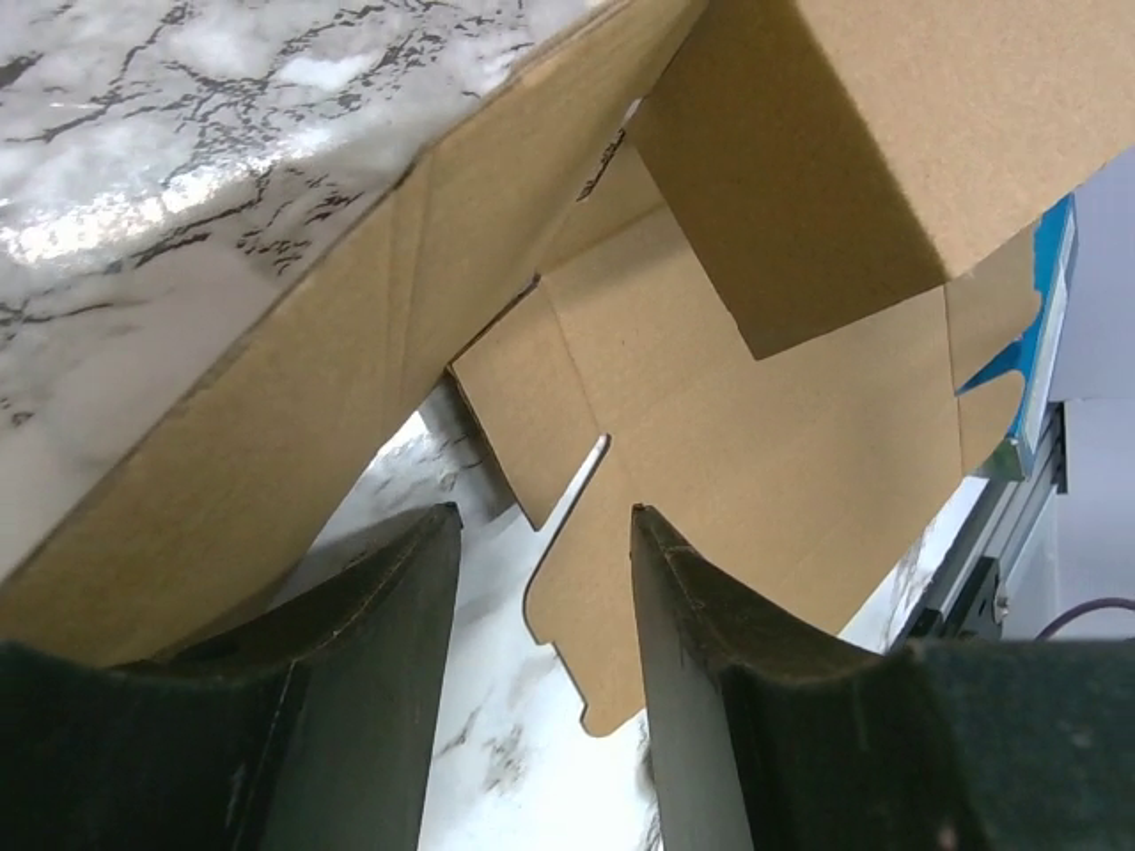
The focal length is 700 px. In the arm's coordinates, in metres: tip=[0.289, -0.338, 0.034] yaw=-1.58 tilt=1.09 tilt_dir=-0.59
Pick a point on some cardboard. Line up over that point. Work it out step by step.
Cardboard: at (876, 137)
Spot straight below the gripper: (486, 512)
Error right in the image ≈ -0.015 m (measured parallel to the ground, though from here the point appears right of the landing spot)
Error up in the image ≈ 0.058 m
Image right, in the arm's axes = (cos(yaw), sin(yaw)) = (cos(-1.58), sin(-1.58)) = (-0.009, -1.000)
Image up, in the arm's axes = (-sin(yaw), cos(yaw)) = (1.000, -0.009)
Move = error right × image right + error up × image up = -0.015 × (-0.009, -1.000) + 0.058 × (1.000, -0.009) = (0.058, 0.014) m
Goal = tip + move = (0.289, -0.338) + (0.058, 0.014) = (0.347, -0.324) m
Distance to move = √(0.058² + 0.014²) = 0.060 m
Lined up before the move (within 0.02 m)? 0.060 ≥ 0.02, so no
